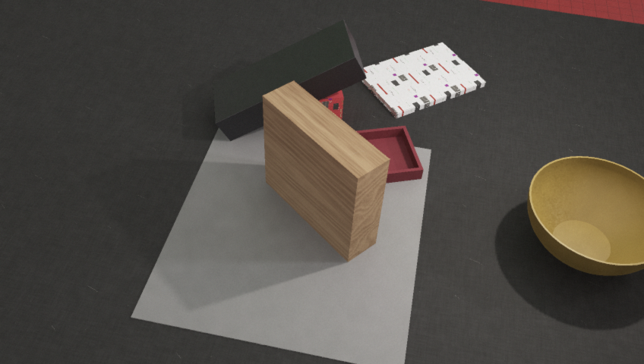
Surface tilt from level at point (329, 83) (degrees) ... 90
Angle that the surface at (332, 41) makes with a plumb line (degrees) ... 63
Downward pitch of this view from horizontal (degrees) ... 48
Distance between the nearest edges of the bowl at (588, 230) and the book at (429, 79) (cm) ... 25
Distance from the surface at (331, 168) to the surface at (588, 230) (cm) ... 39
